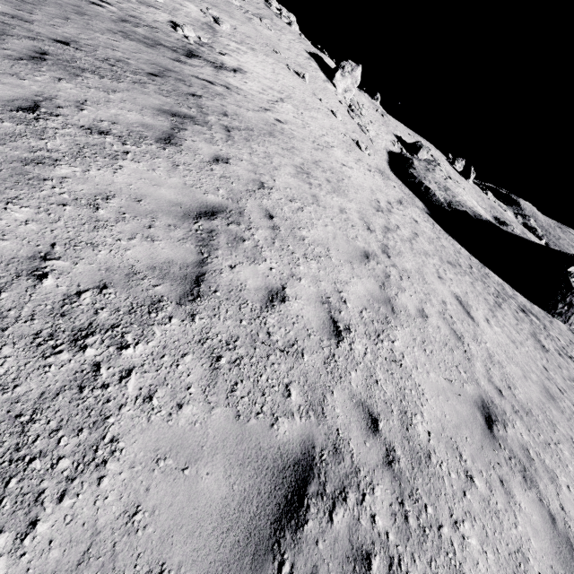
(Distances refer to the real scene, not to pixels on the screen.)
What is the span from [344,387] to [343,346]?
26.3 inches

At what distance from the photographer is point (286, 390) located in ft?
10.4

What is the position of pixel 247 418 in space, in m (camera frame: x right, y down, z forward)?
(-0.38, 1.25, 2.74)

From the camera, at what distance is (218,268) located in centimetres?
402

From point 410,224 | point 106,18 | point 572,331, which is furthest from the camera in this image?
point 572,331

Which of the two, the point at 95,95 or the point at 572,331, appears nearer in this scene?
the point at 95,95

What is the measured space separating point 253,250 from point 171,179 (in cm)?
197

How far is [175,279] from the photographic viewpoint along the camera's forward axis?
3.52 meters

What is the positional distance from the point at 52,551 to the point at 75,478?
1.18ft

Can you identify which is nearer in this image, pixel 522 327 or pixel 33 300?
pixel 33 300

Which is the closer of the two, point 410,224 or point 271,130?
point 271,130

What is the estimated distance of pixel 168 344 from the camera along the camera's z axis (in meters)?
2.88

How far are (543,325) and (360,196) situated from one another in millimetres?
14697

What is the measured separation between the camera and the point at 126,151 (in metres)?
4.94

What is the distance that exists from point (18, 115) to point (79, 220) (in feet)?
7.77

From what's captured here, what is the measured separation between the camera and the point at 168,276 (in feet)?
11.5

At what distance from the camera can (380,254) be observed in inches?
318

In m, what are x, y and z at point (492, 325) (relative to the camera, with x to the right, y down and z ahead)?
(6.72, 1.24, 9.37)

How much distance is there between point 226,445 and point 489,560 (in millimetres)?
2902

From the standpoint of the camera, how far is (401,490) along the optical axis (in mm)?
2941

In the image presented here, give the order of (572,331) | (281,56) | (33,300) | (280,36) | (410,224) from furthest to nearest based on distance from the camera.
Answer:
(280,36), (281,56), (572,331), (410,224), (33,300)

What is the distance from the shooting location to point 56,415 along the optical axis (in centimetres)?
209

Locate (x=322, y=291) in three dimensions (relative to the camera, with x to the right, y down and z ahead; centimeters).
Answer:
(60, 8, 490)
